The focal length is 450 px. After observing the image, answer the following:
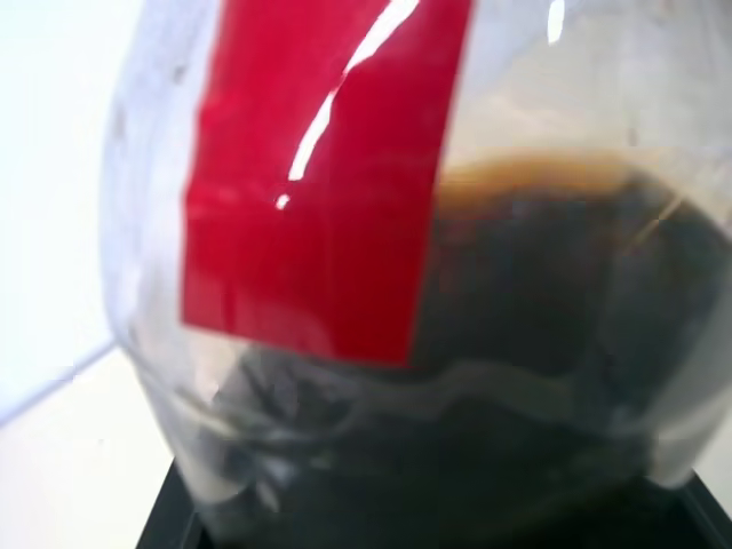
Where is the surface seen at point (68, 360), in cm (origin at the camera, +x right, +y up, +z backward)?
(-35.5, -10.2, -53.5)

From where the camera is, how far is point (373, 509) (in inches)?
2.38

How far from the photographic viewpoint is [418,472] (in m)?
0.065

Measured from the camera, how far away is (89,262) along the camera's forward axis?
1.672 feet

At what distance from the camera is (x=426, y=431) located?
7.1cm

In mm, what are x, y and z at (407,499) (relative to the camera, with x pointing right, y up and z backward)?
(6, -31, -62)

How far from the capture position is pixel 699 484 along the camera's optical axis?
0.064 metres

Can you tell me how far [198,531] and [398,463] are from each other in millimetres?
30

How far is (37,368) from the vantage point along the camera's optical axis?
0.522 m

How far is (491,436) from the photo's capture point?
0.228 ft

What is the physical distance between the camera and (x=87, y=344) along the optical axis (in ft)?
1.771

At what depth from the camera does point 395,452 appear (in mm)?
68

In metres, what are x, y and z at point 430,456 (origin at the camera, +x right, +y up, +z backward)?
(0.010, -0.027, -0.067)
